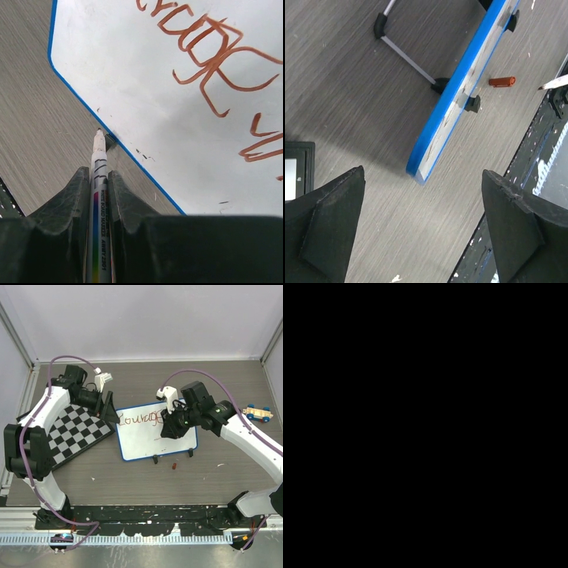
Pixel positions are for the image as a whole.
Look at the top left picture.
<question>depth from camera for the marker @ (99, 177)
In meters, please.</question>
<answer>About 0.140 m.</answer>
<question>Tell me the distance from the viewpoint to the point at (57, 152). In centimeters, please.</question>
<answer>About 33.4 cm.</answer>
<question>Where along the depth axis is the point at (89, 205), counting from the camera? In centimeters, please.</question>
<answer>11.9 cm from the camera.</answer>
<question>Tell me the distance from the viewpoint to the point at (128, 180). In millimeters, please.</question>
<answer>It's roughly 327 mm from the lens.</answer>
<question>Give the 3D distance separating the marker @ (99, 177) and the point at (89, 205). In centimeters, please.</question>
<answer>2.3 cm</answer>
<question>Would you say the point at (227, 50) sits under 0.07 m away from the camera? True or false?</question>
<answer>false</answer>
